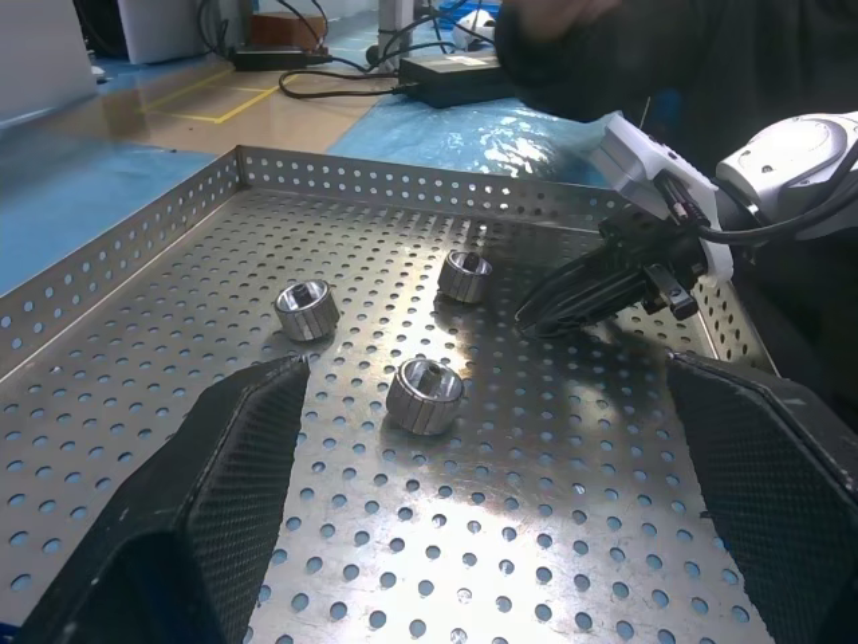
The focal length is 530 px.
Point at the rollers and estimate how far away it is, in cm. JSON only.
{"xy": [425, 396], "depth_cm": 25.2}
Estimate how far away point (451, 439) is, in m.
0.258
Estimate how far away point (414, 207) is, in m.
0.476
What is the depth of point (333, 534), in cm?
21.4
